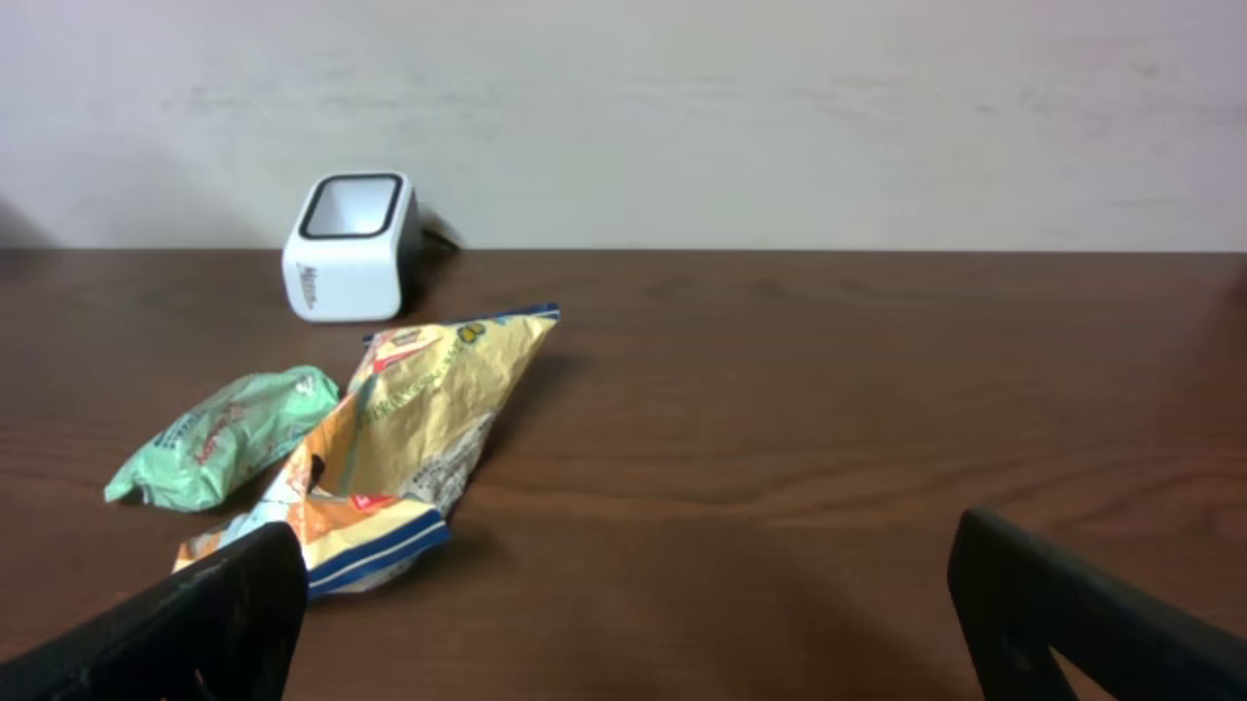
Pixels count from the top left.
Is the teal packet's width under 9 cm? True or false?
True
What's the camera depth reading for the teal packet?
34.1 cm
